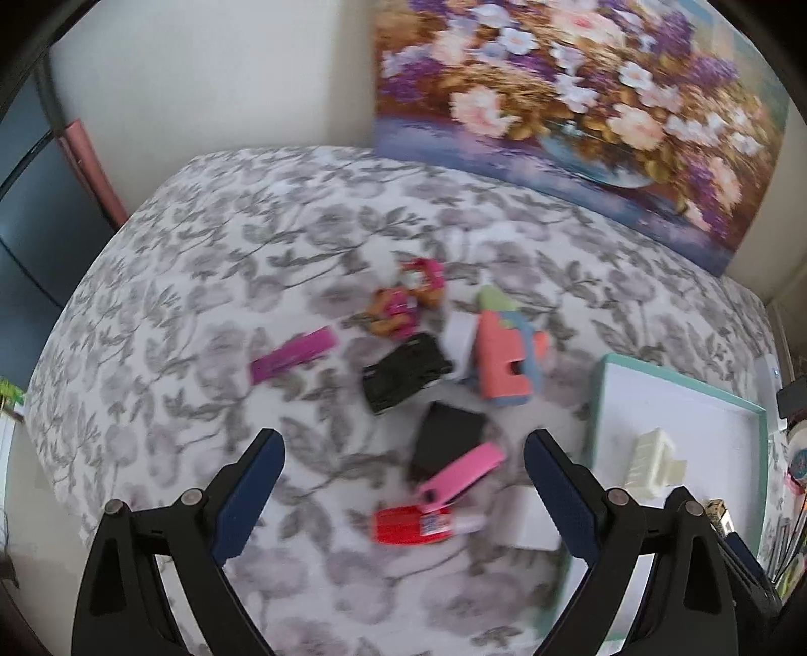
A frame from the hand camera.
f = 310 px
- How far is the black toy car seen at (418, 363) from the flower painting seen at (595, 121)?
- ~36.9 cm
- Is the breadth of the black toy car seen at (418, 363) smaller than 2 cm? Answer yes or no.
- No
- What's the camera depth reading for the flower painting?
- ~24.9 cm
